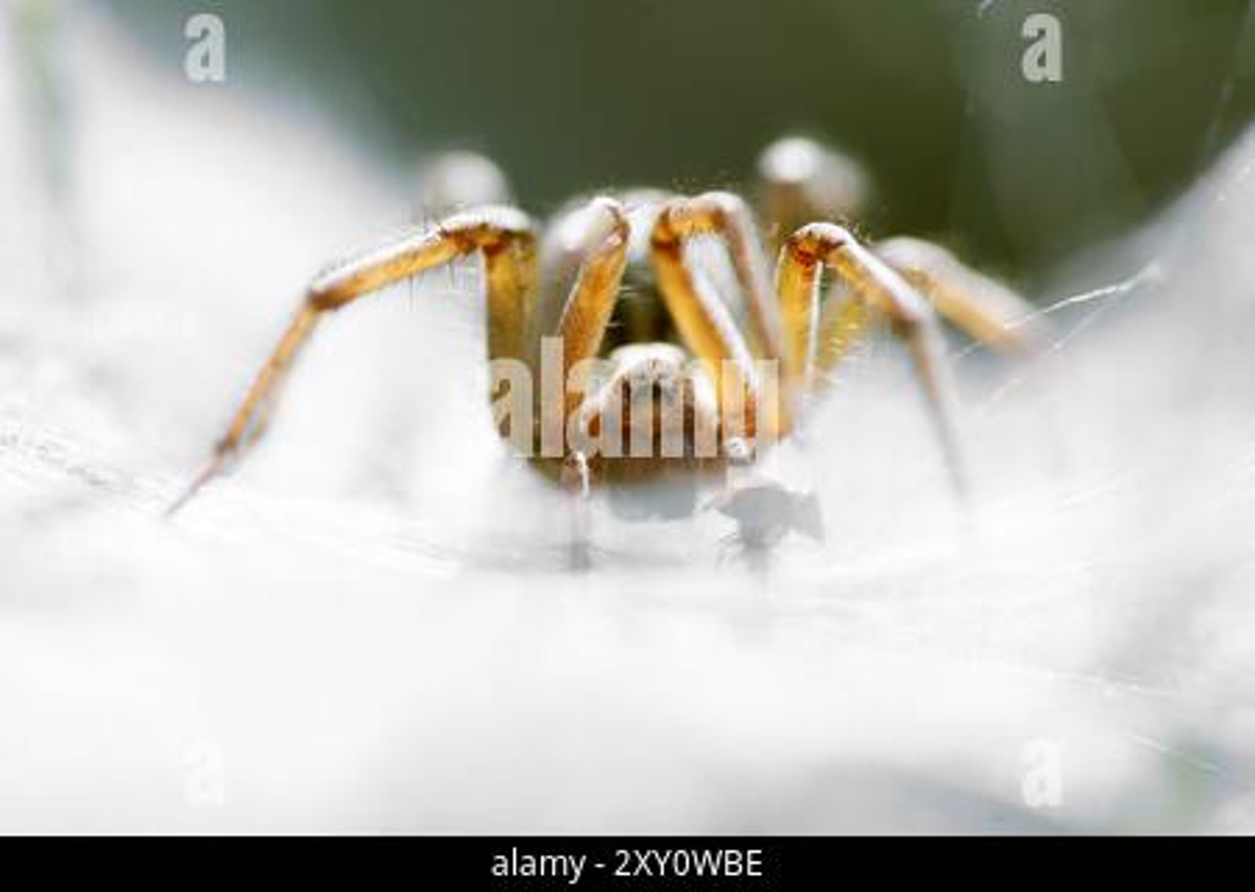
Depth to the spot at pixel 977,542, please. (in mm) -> Looks like 64 millimeters.
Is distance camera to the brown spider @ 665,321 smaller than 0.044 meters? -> No.
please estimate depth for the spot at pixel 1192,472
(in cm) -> Its depth is about 6.9 centimeters.
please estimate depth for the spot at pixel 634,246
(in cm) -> 7.1 centimeters.
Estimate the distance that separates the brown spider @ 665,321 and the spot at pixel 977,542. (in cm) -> It's about 1.4 centimeters.
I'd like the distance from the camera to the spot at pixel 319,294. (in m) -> Estimated at 0.066 meters.
